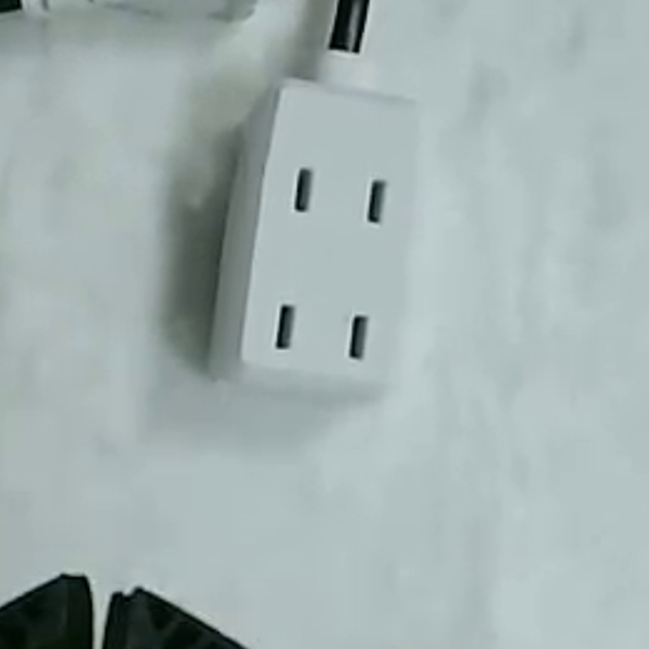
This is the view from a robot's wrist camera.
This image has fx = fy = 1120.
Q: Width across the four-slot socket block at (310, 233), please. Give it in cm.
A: About 3.0 cm.
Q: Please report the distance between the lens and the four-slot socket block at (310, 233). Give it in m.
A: I'd estimate 0.178 m.
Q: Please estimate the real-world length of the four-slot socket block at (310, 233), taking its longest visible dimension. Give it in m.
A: I make the four-slot socket block at (310, 233) about 0.047 m.
